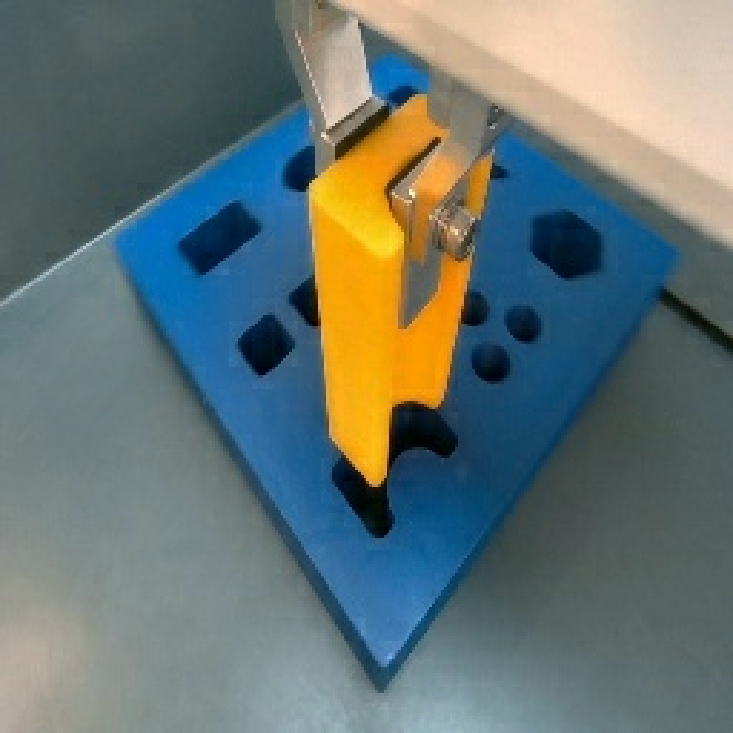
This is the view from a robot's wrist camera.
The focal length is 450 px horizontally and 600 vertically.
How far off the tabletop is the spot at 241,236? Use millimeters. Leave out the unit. 30
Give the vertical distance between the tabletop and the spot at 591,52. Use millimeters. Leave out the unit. 190
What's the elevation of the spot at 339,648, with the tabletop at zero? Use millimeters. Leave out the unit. 0
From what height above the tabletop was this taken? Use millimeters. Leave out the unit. 223
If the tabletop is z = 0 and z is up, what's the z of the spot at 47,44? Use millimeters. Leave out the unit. 91
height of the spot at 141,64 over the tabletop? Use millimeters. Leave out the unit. 66
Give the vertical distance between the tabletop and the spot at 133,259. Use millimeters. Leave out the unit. 49
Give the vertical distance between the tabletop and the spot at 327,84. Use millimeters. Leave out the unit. 160
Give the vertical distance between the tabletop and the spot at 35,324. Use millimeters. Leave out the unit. 0
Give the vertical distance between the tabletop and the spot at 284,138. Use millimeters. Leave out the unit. 49
